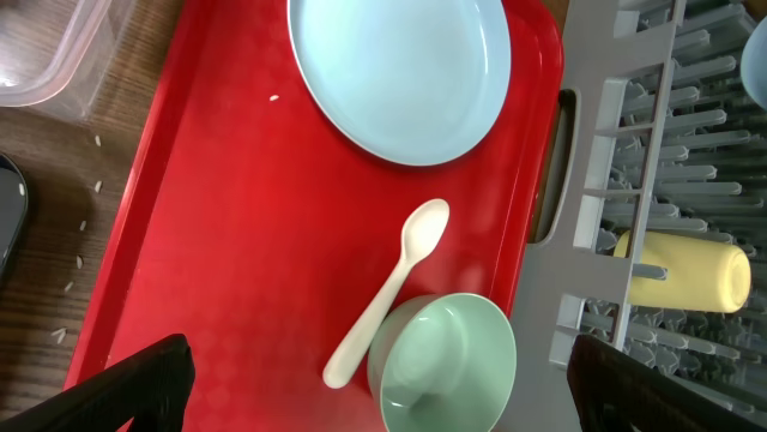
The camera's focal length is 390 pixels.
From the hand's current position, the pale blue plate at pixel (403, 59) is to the right.
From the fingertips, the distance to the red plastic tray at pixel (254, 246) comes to 0.177 m.
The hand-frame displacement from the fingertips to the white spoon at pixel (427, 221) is 0.033 m right, 0.063 m down and 0.197 m forward.
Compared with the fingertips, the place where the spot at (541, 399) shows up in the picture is lower.
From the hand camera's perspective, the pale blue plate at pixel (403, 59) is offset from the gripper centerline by 0.050 m up.
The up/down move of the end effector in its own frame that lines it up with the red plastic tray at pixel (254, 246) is 0.055 m down.
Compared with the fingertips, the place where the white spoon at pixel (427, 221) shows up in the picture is higher.
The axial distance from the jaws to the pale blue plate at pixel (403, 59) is 0.245 m.
